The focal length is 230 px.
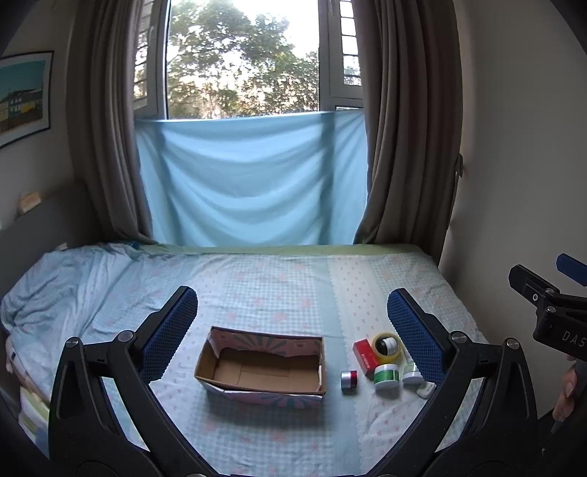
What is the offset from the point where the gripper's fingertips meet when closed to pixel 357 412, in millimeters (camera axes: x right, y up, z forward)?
(157, -433, 270)

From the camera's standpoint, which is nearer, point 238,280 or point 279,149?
point 238,280

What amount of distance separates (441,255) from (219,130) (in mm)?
1334

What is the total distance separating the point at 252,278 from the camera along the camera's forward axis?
87.2 centimetres

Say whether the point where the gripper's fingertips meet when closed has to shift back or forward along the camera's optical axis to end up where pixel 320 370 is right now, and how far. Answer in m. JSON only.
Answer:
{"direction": "forward", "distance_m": 0.324}

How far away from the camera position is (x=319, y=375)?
1.458 feet

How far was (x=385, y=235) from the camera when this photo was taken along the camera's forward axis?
105.7 centimetres

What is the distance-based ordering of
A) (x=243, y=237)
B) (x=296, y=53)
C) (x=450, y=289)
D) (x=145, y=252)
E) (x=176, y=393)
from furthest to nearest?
(x=243, y=237) > (x=145, y=252) > (x=296, y=53) > (x=450, y=289) > (x=176, y=393)

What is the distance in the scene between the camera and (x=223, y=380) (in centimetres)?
48.6

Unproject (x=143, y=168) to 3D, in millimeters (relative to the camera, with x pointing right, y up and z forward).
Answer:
(-887, 331, 1087)

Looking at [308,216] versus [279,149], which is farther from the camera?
[308,216]

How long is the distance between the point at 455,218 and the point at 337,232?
668 millimetres

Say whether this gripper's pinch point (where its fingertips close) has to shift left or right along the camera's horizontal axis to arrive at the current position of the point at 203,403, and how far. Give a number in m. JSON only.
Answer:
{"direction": "left", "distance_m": 0.239}

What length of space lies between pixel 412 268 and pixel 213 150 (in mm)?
1106

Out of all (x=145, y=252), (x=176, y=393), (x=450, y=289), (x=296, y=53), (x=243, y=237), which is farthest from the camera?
(x=243, y=237)

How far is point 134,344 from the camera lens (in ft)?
0.206

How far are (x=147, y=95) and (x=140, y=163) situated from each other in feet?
1.299

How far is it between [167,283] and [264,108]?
942 millimetres

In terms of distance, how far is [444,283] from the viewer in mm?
782

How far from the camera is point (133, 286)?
78.4 cm

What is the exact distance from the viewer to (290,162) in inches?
43.35

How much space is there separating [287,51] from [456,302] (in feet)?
4.489

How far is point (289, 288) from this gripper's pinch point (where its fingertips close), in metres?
0.720

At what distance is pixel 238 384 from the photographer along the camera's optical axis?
481 millimetres

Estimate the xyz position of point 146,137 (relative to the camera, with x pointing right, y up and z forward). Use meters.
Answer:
(-0.834, 0.491, 1.008)

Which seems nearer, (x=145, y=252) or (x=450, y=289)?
(x=450, y=289)

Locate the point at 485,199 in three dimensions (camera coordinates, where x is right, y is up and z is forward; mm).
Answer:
(810, 109, 696)
